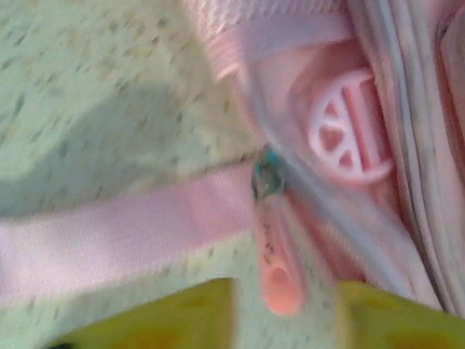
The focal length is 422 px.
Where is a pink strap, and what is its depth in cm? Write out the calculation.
Location: (73, 236)
Endpoints: (86, 204), (104, 283)
Size in pixels = sqrt((104 - 86)**2 + (283 - 204)**2) = 81 px
Physical size ~ 2.7 cm
Distance = focal length * physical size / size in pixels = 422 * 2.7 / 81 = 14.1 cm
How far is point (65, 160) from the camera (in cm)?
13.9
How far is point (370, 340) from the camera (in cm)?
6.5
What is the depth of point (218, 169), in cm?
15.4
